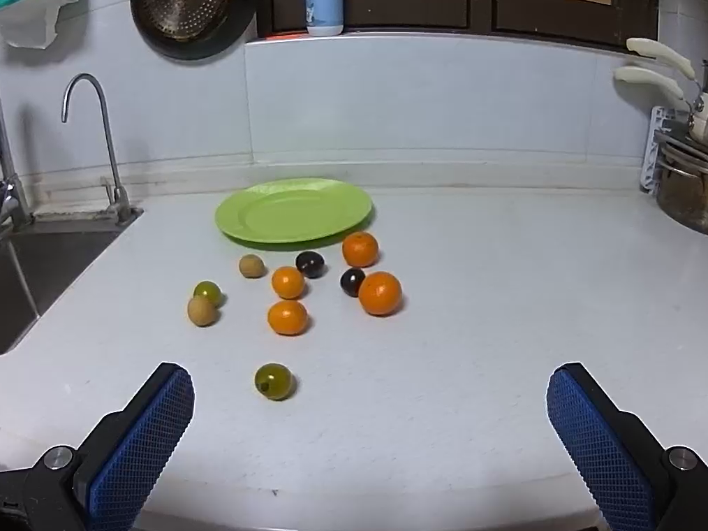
Q: How wide is the orange fruit at column 382, row 294, for grasping purposes (inches)?
A: 1.5
Q: What's nearer the camera in this picture, the dark fruit at column 350, row 281 or the green plate at column 277, row 212?
A: dark fruit
Q: Which is nearer in depth, the tap at column 9, row 200 or the orange fruit at column 382, row 294?
A: orange fruit
